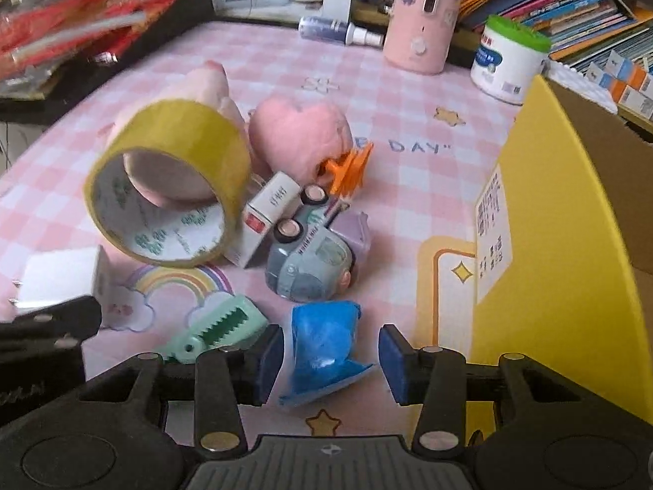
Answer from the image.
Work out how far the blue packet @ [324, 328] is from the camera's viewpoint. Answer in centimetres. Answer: 16.0cm
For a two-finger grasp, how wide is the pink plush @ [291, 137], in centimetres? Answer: 5.9cm
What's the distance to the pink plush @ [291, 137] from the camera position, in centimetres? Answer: 22.8cm
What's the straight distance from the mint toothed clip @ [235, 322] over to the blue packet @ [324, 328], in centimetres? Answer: 4.6cm
